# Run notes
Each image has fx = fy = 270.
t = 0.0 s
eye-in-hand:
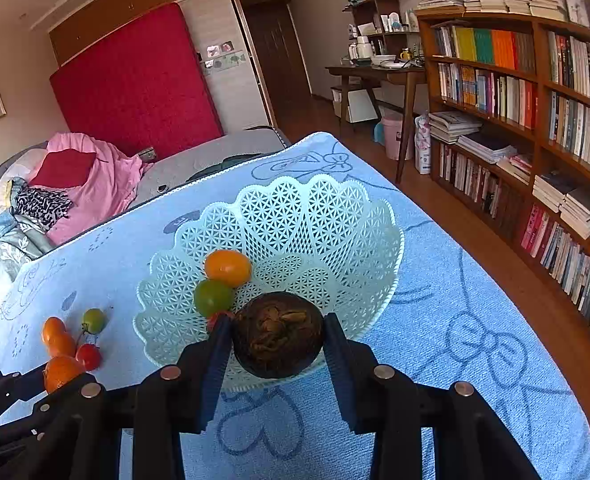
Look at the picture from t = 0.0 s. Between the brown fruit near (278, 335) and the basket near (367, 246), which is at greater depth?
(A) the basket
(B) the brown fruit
A

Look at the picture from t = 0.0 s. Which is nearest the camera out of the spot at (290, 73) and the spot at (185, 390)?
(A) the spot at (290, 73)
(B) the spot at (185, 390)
B

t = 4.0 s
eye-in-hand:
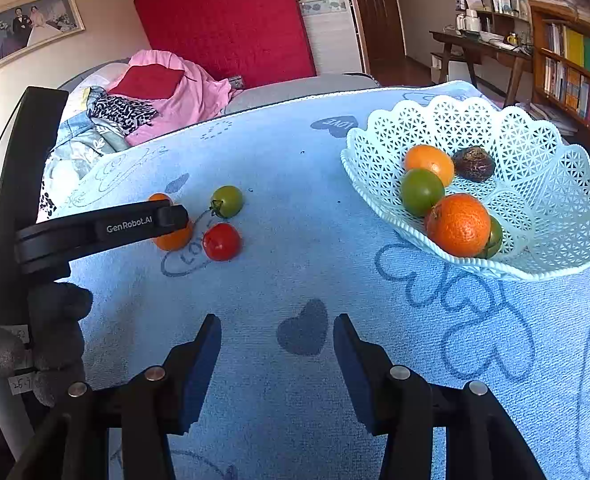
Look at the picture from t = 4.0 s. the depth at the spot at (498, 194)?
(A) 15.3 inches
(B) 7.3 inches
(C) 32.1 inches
B

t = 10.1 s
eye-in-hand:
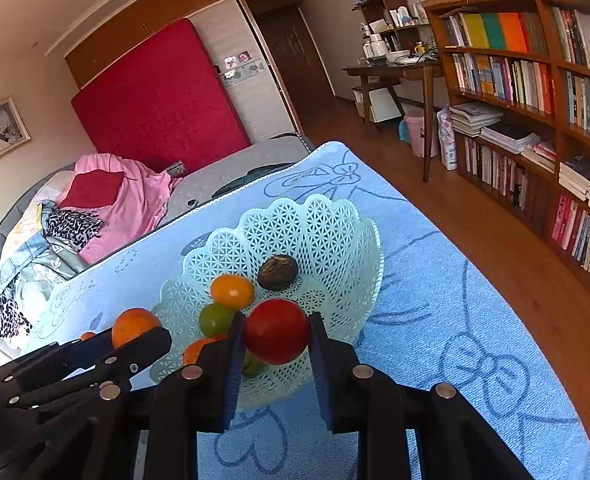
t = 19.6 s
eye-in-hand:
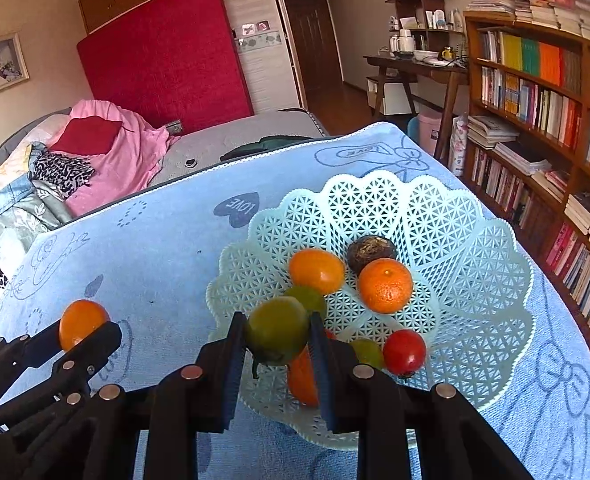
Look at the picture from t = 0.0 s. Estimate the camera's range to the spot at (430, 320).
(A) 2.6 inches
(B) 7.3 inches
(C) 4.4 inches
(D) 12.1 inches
B

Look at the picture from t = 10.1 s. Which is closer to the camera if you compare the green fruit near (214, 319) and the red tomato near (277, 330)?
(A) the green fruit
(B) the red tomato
B

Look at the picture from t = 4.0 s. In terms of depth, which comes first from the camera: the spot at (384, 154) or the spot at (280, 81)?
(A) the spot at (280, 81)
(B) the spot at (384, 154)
B

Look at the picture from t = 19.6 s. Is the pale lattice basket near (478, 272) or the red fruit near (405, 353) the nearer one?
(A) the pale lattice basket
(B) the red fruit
B

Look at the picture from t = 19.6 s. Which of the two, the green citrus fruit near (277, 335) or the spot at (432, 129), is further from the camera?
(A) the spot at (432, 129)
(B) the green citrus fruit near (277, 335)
A

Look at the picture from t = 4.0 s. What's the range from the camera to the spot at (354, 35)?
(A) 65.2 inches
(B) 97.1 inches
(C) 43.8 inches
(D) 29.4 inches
B

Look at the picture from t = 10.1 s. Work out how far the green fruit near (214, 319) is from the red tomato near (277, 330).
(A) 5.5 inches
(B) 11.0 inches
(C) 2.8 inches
A

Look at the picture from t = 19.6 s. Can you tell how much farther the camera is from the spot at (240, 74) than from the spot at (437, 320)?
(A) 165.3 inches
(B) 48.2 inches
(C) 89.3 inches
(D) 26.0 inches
C

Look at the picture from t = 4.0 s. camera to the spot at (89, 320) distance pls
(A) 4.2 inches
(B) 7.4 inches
B

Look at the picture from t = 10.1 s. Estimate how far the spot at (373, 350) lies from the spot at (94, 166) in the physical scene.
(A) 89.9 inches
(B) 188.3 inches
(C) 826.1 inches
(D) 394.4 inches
A

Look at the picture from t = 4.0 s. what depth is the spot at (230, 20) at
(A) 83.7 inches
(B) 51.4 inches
A

